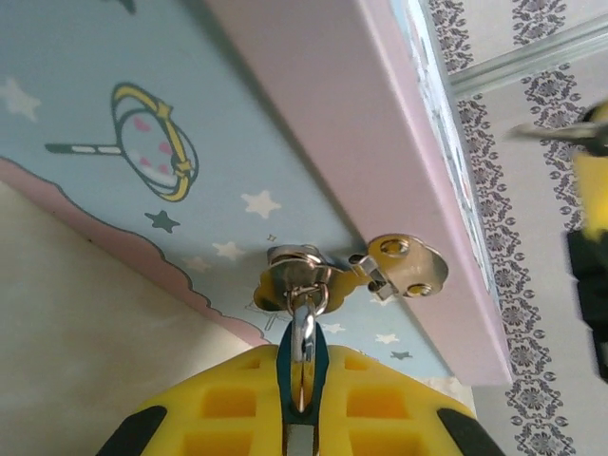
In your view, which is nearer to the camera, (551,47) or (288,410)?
(288,410)

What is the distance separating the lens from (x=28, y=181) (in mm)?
70

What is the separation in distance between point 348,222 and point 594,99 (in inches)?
28.38

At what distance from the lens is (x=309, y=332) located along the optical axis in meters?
0.075

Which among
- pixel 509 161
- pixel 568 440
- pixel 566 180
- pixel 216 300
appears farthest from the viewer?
pixel 509 161

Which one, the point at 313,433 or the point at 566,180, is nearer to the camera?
the point at 313,433

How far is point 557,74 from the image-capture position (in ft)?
2.029

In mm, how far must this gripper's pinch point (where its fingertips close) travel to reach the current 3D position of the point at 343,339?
31

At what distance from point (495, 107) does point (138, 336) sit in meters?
0.730

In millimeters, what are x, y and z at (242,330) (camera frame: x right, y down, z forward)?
(-17, 31, 116)

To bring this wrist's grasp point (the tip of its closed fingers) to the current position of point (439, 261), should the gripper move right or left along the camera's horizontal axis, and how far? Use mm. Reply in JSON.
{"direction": "right", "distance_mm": 28}

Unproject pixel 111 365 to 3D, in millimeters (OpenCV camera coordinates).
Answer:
(-42, 30, 83)

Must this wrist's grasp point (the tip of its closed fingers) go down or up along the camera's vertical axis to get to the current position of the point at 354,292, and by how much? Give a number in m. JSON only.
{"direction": "up", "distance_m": 0.018}

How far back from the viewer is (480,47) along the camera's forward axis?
24.43 inches

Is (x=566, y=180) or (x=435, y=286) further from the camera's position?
(x=566, y=180)

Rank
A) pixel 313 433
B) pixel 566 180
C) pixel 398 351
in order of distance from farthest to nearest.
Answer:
1. pixel 566 180
2. pixel 398 351
3. pixel 313 433

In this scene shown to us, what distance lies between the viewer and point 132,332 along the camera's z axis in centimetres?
9.0

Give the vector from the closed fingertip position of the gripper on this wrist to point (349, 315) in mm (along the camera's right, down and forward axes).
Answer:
(14, -10, 15)

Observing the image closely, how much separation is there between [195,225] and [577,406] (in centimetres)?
64.9

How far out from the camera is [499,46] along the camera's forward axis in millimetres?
619

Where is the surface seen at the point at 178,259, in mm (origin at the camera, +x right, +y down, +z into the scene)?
(-28, 7, 88)

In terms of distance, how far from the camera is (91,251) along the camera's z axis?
85 millimetres

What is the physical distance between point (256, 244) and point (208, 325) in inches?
1.78

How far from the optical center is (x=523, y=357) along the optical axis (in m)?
0.557

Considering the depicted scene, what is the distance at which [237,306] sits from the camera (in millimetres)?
104

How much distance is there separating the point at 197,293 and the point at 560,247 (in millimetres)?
634
